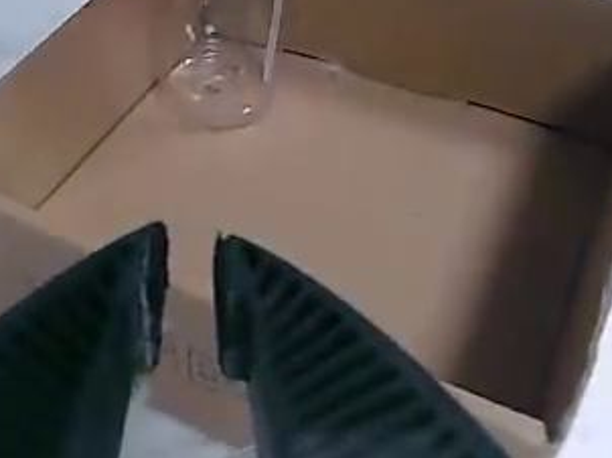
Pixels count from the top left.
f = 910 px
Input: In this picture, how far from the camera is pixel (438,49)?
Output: 310 millimetres.
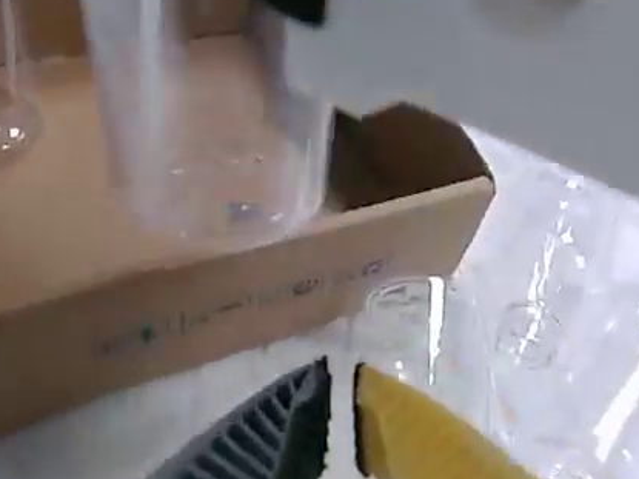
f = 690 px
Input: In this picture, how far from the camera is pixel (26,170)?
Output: 255 millimetres.
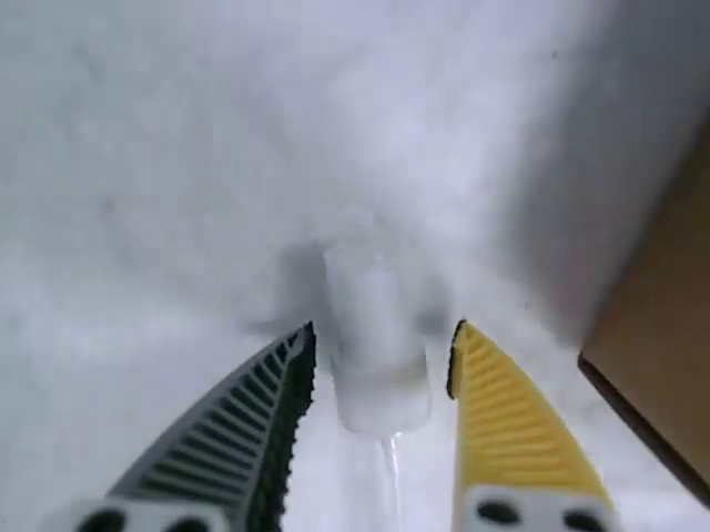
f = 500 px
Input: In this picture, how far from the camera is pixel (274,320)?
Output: 132 millimetres.
